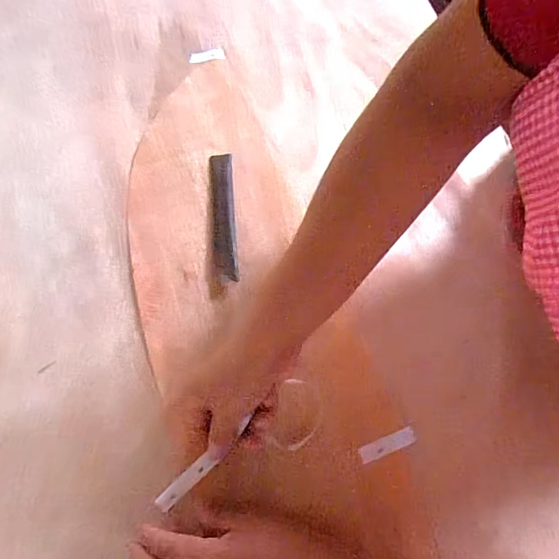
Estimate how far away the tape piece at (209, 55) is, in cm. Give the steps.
Opposite edges: (188, 59), (225, 53)
Actual size: about 4.4 cm
Size in pixels = sqrt((225 - 188)^2 + (59 - 53)^2) = 37 px
Focal length: about 430 px
Depth = focal length * actual size / size in pixels = 430 * 4.4 / 37 = 51.1 cm
